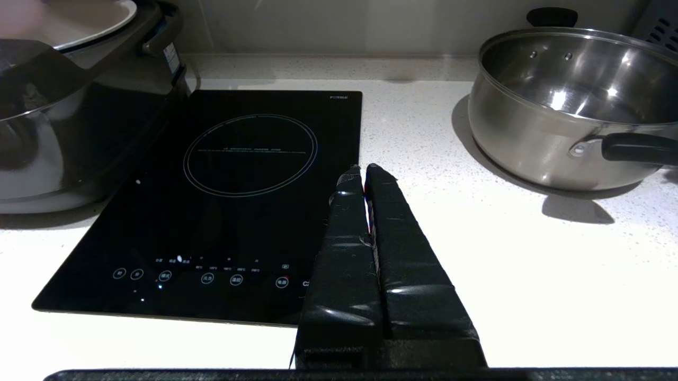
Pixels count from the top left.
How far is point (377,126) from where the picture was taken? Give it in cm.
53.4
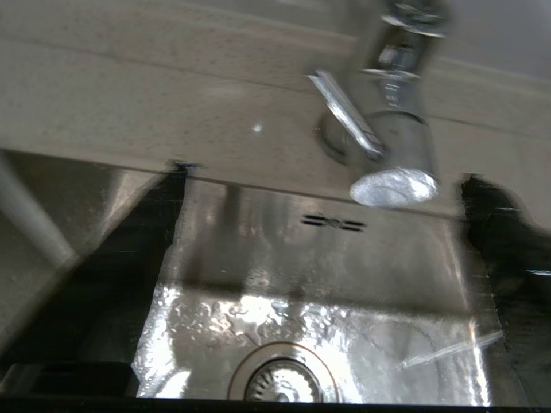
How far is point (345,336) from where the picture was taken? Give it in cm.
43.9
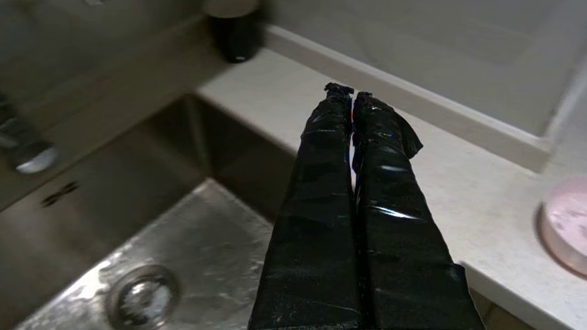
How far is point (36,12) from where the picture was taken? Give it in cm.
57.6
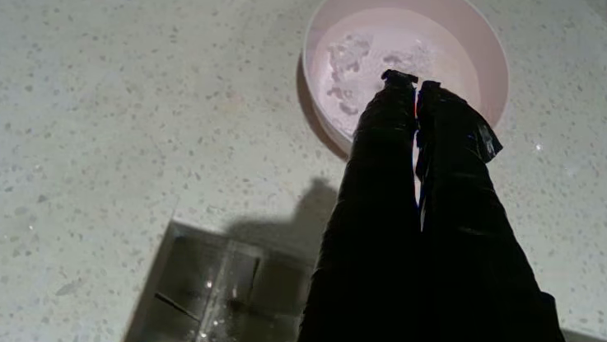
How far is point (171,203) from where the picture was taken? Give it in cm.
29.9
